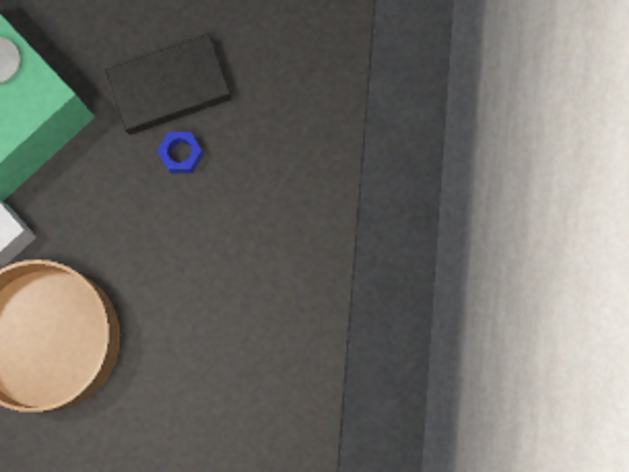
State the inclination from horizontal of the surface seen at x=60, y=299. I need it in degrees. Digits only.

0

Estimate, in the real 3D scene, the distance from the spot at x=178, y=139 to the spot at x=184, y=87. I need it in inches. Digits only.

1.7

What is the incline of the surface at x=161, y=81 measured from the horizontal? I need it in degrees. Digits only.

0

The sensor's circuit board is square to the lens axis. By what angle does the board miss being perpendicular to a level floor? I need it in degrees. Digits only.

80

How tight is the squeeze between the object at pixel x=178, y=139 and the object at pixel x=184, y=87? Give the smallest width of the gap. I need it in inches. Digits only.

0.5

